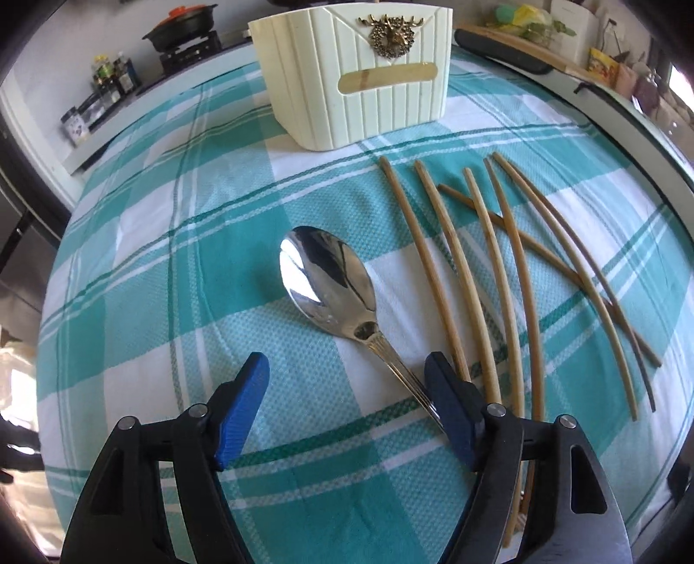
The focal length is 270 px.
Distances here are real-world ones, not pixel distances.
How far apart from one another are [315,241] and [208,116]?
32.8 centimetres

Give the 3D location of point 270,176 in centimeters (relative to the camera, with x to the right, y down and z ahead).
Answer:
(-6.0, -8.8, 19.6)

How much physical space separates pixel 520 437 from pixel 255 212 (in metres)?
0.193

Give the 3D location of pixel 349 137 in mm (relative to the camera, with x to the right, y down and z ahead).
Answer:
(4, -126, 200)

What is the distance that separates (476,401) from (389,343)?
2.18 inches

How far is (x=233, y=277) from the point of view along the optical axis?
15.4 cm

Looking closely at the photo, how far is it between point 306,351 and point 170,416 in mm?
92

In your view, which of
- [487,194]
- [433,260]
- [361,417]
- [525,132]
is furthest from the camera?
[525,132]

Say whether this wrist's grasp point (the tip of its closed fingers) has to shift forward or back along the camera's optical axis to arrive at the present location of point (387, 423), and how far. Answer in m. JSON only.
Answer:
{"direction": "back", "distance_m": 0.022}

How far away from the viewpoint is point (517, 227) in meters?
0.151

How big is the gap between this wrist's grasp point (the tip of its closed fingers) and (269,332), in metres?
0.041

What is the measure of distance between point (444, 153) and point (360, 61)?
101mm

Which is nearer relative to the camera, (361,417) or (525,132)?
(361,417)

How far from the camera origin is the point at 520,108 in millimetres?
237

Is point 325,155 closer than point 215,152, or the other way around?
point 325,155

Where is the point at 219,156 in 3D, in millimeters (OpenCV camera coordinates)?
(-126, -131, 224)

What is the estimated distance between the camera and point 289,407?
11.6 centimetres

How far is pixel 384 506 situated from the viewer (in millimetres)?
89

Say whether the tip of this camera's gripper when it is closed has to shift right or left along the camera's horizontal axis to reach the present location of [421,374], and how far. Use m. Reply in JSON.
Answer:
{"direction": "right", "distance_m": 0.036}

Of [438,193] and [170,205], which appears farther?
[170,205]

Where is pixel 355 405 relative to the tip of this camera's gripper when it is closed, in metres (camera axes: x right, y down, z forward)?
(0.005, 0.019, -0.016)

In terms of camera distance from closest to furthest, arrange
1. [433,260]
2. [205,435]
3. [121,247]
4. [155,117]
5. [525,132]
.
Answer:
[205,435], [433,260], [121,247], [525,132], [155,117]

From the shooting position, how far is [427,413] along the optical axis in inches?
4.27

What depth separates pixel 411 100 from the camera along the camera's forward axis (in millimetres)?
189

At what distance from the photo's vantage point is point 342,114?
178 mm

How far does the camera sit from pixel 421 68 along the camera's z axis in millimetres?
162

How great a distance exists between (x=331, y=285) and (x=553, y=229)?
162 mm
